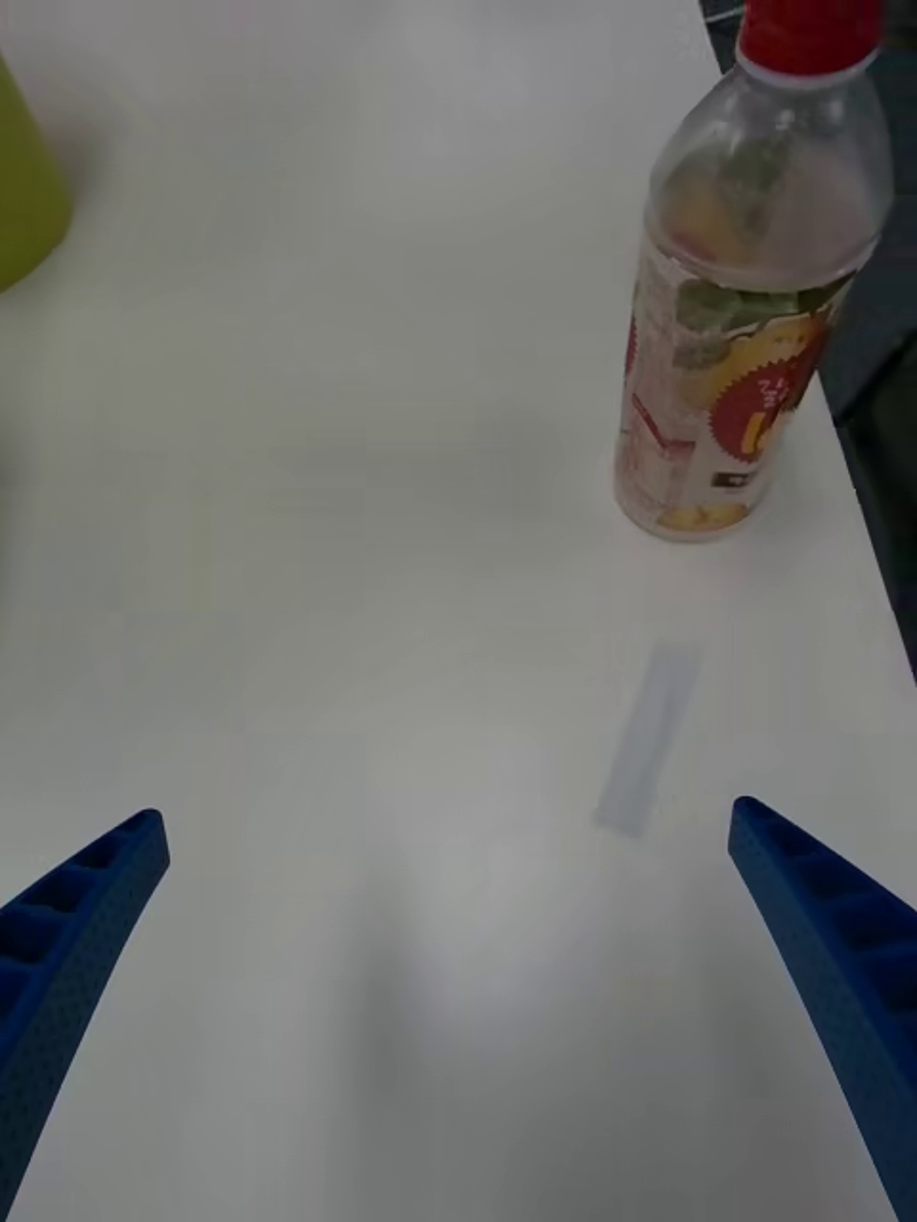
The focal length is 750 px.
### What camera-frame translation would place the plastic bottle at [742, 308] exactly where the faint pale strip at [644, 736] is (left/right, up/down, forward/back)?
left: 0.6 cm, down: 13.8 cm, forward: 8.8 cm

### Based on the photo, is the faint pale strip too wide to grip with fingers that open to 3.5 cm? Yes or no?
no

